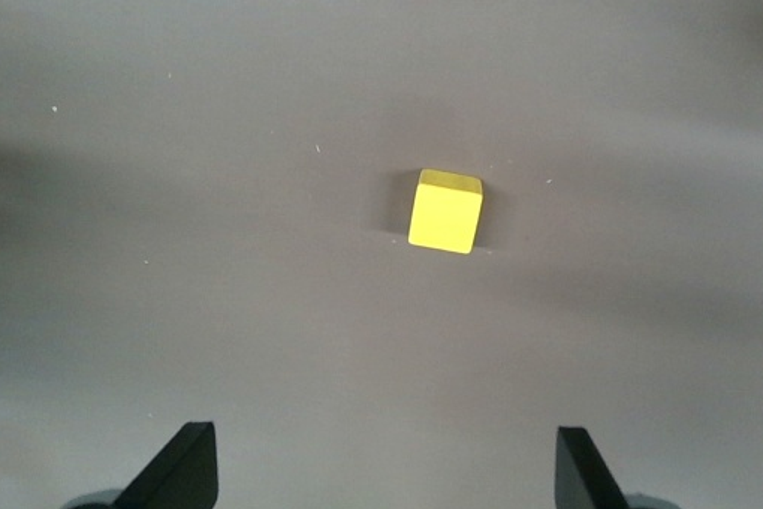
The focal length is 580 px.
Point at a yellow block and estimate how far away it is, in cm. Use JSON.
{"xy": [448, 201], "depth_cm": 43.7}
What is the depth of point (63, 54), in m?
0.460
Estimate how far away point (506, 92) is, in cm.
45.4
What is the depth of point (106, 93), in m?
0.469
